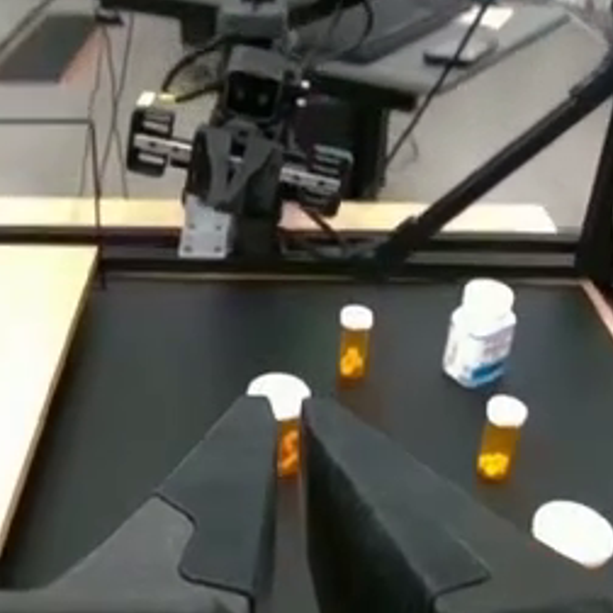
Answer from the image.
the white bottle at pixel <482, 322> - width (millimetres): 50
viewer distance to the white bottle at pixel <482, 322> (millimetres): 653
measured depth of the white cap at pixel <575, 529> (millimetres): 468
real length of the white bottle at pixel <482, 322> (millimetres): 94
